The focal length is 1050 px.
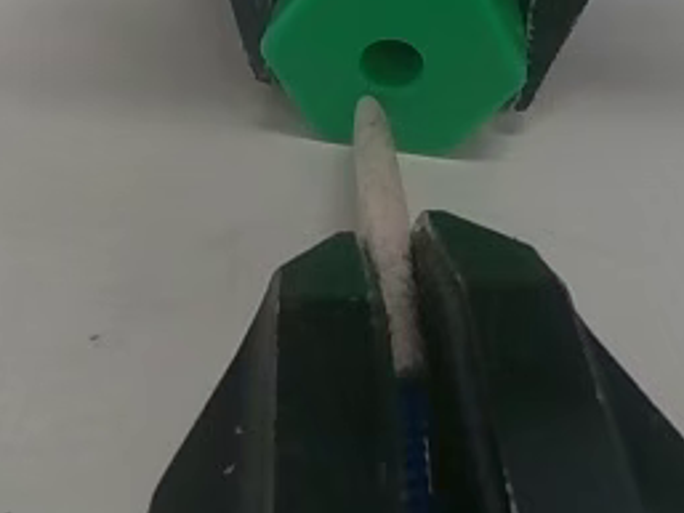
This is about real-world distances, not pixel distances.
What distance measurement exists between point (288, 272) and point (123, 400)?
0.092 feet

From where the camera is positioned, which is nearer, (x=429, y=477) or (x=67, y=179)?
(x=429, y=477)

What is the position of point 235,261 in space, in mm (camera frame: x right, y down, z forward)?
(-12, 0, 119)

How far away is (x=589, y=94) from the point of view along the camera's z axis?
0.14m

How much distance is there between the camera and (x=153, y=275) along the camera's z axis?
11.6 cm

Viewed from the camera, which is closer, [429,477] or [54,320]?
[429,477]

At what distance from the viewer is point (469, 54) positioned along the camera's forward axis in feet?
0.40

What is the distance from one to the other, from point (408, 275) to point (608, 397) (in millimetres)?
28

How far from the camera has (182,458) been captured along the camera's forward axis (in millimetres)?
75

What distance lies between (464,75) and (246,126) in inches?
1.12

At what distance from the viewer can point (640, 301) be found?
0.12 meters

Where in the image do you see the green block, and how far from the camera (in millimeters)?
(397, 6), 117 millimeters

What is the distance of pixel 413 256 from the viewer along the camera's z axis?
0.10 m

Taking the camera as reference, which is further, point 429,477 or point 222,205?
point 222,205

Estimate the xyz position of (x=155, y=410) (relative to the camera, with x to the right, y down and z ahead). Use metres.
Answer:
(-0.019, 0.015, 0.106)

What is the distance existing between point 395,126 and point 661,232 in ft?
0.11

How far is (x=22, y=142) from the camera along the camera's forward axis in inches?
5.04

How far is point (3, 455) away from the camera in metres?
0.10
